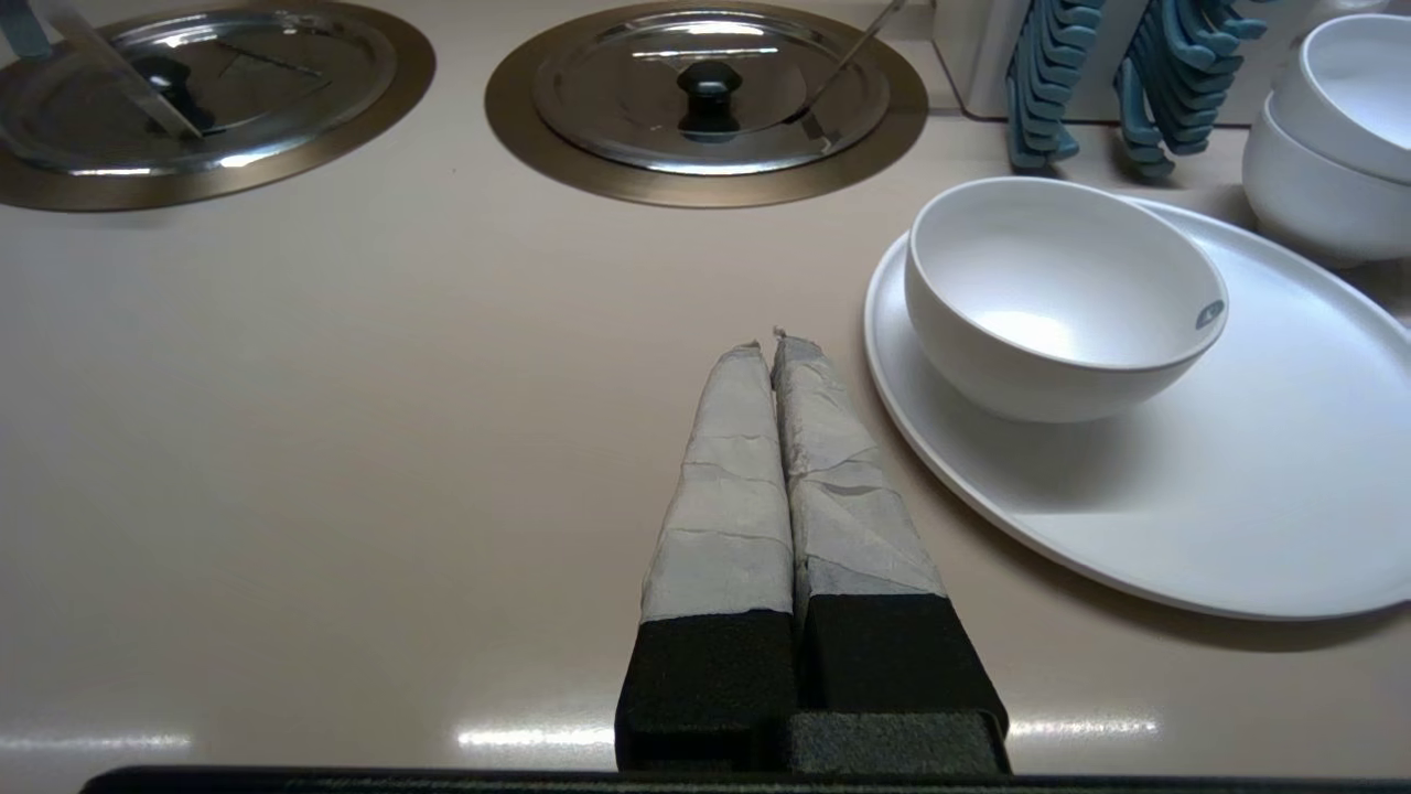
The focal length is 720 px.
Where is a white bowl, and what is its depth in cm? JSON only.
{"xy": [1058, 287], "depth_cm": 32.3}
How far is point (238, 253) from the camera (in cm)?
38.8
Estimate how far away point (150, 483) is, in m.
0.29
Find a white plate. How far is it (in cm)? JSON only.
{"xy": [1268, 485], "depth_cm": 28.8}
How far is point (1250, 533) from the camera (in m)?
0.27
